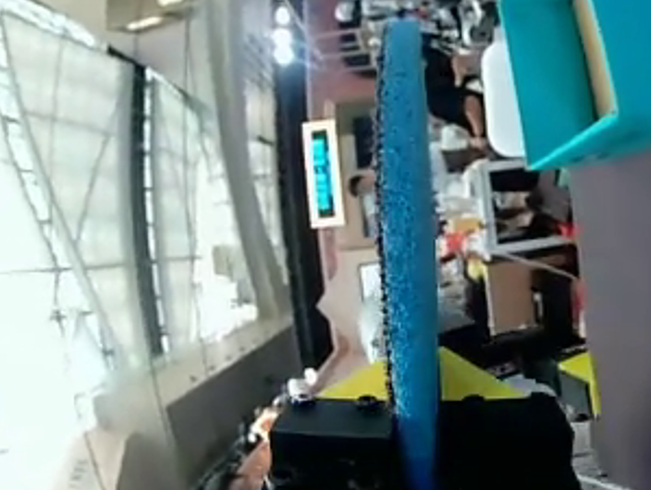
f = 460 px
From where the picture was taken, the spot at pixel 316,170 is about 24.8 feet away.
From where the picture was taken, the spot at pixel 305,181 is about 25.3 feet away.
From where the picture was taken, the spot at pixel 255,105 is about 23.1 feet away.
